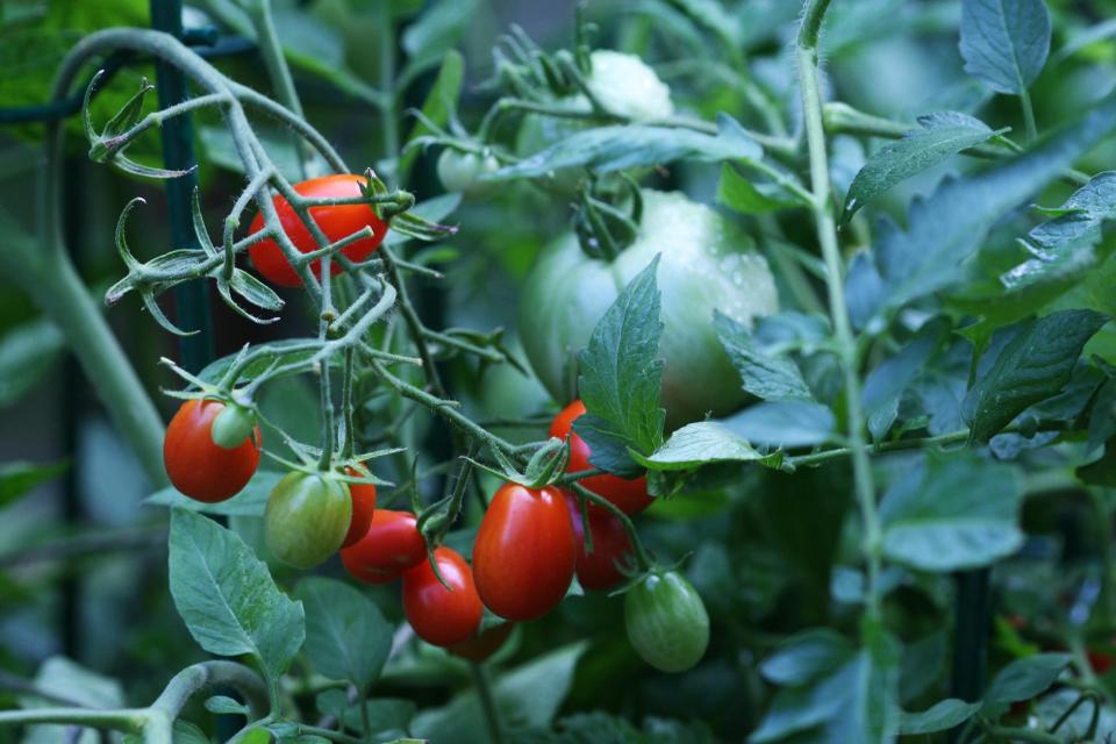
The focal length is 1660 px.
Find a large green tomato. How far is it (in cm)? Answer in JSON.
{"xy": [685, 300], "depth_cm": 49.3}
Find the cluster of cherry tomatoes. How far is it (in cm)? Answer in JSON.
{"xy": [396, 543], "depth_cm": 43.2}
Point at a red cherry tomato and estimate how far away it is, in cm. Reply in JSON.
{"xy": [326, 221], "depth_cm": 41.6}
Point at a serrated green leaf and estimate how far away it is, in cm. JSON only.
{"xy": [634, 150], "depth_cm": 43.6}
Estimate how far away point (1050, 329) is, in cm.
41.1
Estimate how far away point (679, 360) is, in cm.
49.2
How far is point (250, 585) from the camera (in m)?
0.41
